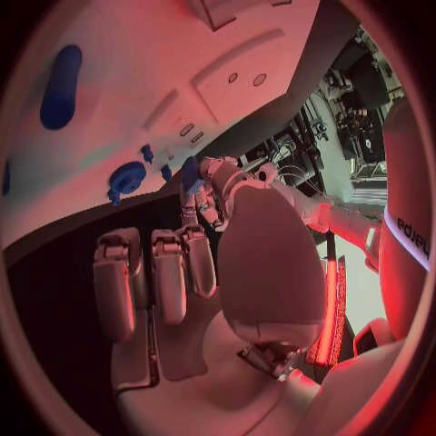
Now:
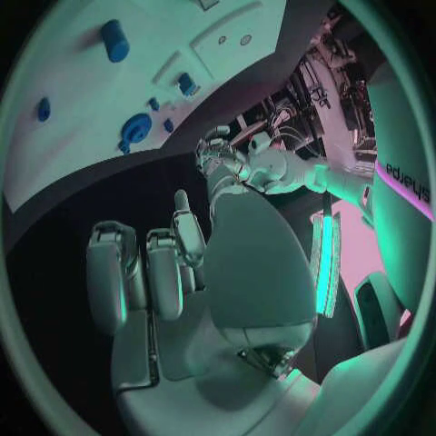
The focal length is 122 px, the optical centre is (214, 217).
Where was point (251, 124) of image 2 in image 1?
[252, 160]
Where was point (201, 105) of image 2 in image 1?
[202, 150]
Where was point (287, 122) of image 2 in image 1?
[287, 158]
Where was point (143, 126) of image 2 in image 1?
[136, 176]
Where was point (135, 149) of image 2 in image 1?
[128, 196]
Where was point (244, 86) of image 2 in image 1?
[249, 129]
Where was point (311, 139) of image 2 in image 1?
[311, 174]
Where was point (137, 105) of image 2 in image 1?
[127, 154]
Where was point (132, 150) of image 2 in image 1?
[123, 197]
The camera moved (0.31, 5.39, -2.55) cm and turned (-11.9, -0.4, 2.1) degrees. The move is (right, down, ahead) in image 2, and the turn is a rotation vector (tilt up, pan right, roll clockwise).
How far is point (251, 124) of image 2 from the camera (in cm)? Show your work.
Match in image 1: (252, 160)
Lens distortion: too large to triangulate
Estimated depth ≈ 140.6 cm
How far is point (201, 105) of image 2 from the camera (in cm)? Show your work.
Match in image 1: (202, 150)
Lens distortion: too large to triangulate
Estimated depth ≈ 27.3 cm
